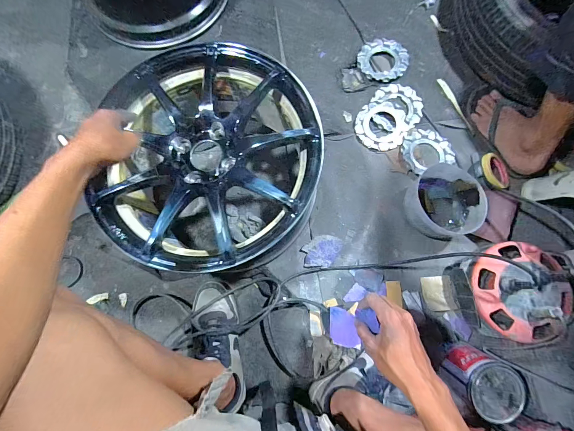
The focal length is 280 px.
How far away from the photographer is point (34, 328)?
9.68 inches

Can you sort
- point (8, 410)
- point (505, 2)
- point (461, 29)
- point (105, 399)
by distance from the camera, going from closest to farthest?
point (8, 410)
point (105, 399)
point (505, 2)
point (461, 29)

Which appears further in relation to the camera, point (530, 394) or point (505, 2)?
point (505, 2)

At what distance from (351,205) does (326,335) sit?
312mm

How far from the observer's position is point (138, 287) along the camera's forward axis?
67.3cm

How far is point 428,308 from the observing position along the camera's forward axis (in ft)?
2.147

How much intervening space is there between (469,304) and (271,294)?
43.5 cm

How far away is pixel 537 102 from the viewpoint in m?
0.595

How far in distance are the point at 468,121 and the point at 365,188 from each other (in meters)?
0.316

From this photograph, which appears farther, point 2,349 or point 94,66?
point 94,66

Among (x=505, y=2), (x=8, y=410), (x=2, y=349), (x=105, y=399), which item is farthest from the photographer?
(x=505, y=2)

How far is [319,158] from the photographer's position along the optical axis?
493mm

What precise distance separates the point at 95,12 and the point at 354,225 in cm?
94.3

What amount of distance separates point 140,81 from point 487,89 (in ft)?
2.679

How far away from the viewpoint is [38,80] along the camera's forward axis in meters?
0.788

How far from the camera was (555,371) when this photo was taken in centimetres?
58.2

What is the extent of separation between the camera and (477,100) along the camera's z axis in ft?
2.388

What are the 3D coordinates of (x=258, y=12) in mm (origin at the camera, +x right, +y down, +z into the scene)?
(-80, -578, 807)

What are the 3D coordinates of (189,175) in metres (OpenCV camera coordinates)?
(-0.182, -0.074, 0.530)

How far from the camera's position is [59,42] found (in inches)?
31.88

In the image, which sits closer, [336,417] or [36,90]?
[336,417]

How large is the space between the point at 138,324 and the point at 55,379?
404 mm

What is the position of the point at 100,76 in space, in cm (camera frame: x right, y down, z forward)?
(-51.4, -38.4, 78.3)
